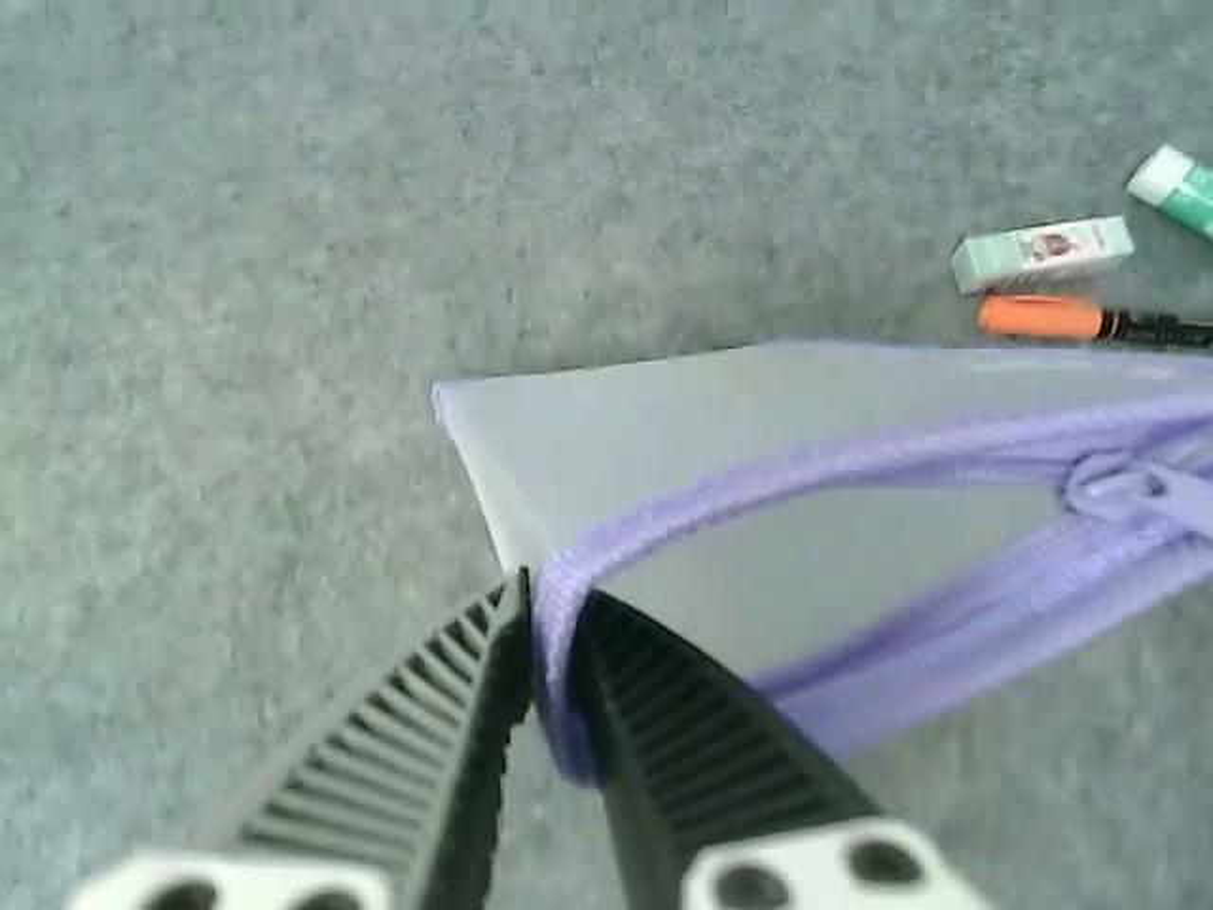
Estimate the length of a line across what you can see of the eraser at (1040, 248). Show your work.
Actual size ≈ 1.9 cm
Endpoints: (1037, 226), (1046, 278)
Size in the image = sqrt((1046 - 1037)^2 + (278 - 226)^2) = 53 px
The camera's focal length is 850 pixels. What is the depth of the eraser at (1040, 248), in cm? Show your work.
Distance = focal length * actual size / size in the image = 850 * 1.9 / 53 = 30.5 cm
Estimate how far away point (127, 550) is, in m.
0.308
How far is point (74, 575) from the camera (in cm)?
30.6
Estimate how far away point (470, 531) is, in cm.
30.5
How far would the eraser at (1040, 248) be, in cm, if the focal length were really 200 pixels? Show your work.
Distance = focal length * actual size / size in the image = 200 * 1.9 / 53 = 7.2 cm
